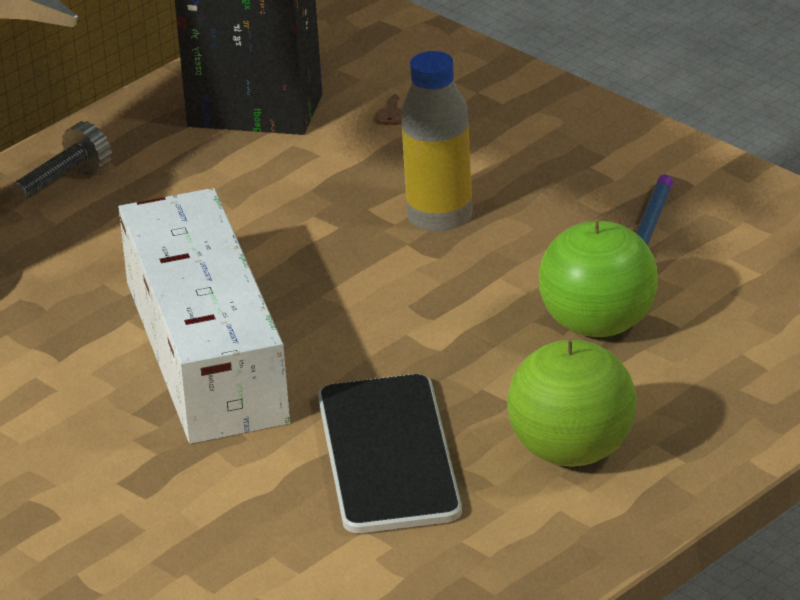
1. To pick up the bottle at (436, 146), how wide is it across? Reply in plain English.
0.05 meters or so.
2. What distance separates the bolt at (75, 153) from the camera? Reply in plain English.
Depth: 2.66 meters.
